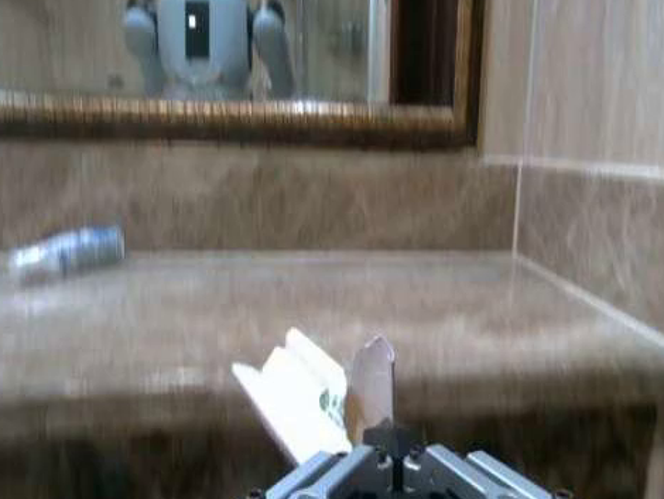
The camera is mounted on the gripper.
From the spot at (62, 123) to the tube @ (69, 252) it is 16 centimeters.
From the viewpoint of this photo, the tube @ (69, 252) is 64 centimeters away.
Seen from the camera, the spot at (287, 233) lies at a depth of 75 centimeters.
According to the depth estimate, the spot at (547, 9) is 70 centimeters from the camera.
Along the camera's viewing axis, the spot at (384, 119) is 72 centimeters out.
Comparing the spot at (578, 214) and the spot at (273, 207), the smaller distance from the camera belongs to the spot at (578, 214).
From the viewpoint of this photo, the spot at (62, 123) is 71 centimeters away.
